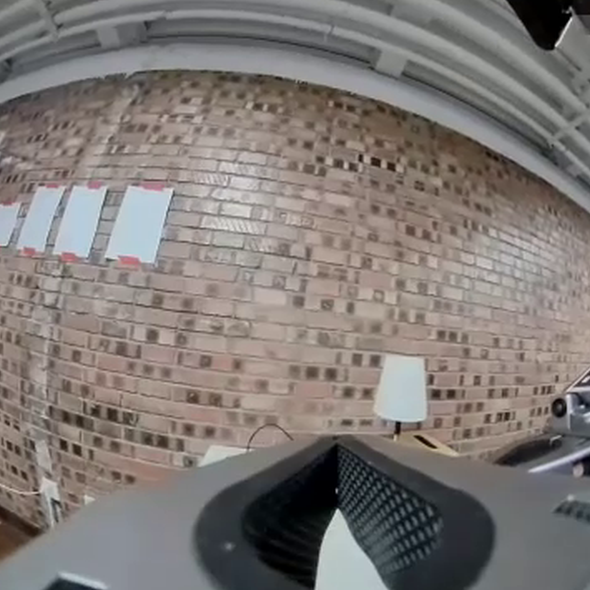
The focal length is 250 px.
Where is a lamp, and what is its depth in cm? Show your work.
Pixel: (401, 388)
Opposite edges: (400, 356), (400, 421)
Span in pixels = 421 - 356 = 65 px
Real span: about 17.8 cm
Distance = focal length * real span / span in pixels = 250 * 17.8 / 65 = 68.5 cm
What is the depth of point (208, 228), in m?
0.818
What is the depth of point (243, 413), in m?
0.781
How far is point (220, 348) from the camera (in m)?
0.789
